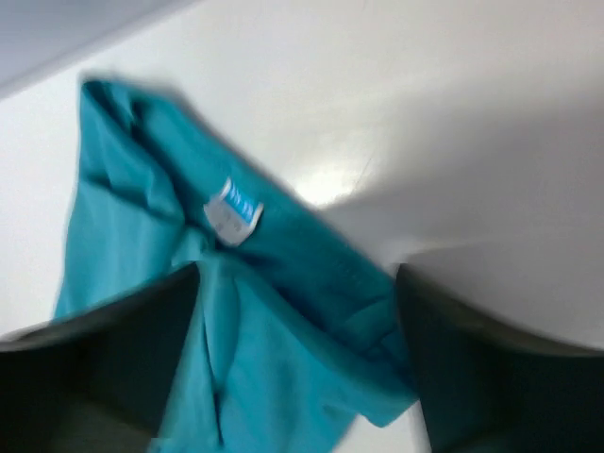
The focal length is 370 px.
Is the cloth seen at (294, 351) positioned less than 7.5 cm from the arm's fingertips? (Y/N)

Y

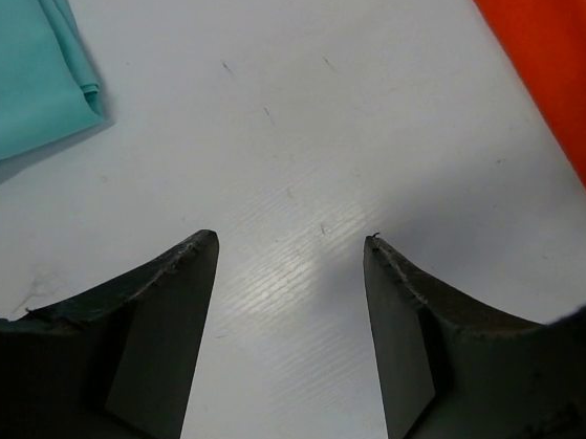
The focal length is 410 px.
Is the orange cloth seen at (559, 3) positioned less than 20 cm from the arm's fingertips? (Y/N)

N

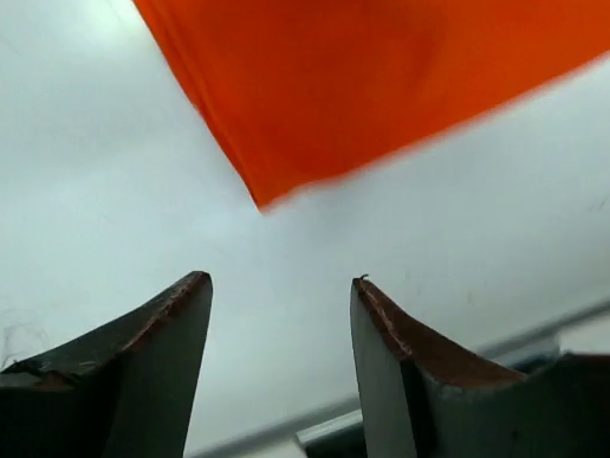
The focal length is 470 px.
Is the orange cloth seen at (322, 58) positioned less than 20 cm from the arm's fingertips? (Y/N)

Y

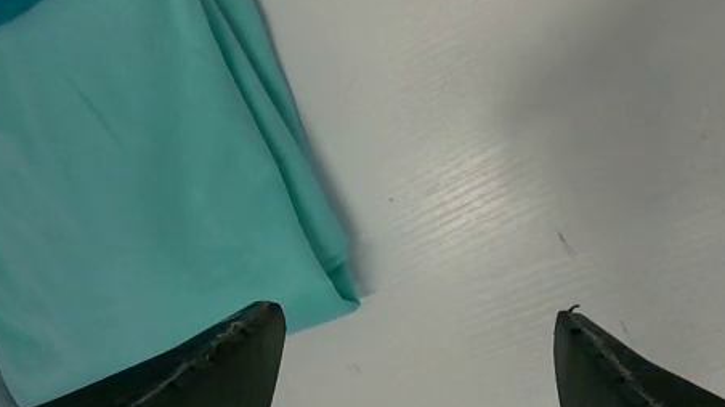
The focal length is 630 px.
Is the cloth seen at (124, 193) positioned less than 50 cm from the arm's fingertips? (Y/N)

Y

